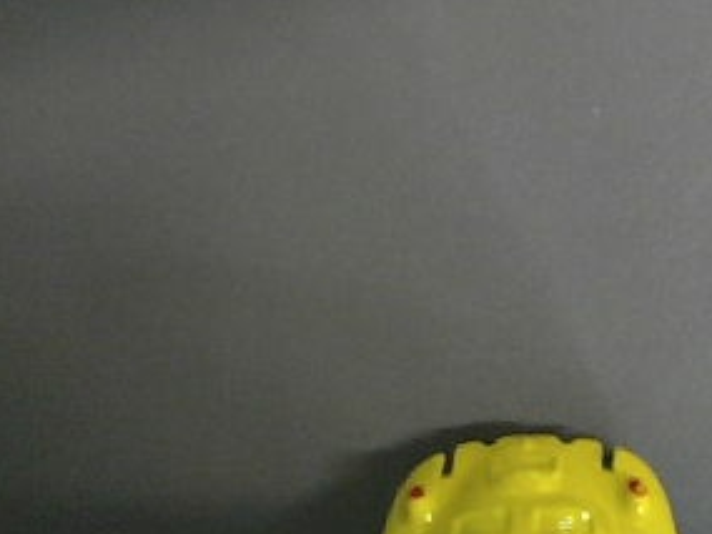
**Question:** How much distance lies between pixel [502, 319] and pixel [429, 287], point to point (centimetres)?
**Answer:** 1.3 centimetres

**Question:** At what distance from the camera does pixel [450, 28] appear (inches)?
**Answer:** 7.5 inches

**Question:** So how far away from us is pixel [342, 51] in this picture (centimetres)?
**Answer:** 19.6 centimetres

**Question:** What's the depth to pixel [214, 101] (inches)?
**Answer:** 7.9 inches

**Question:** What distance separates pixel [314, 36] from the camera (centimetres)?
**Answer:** 19.7 centimetres

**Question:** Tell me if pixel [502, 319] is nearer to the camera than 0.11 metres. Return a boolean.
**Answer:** false

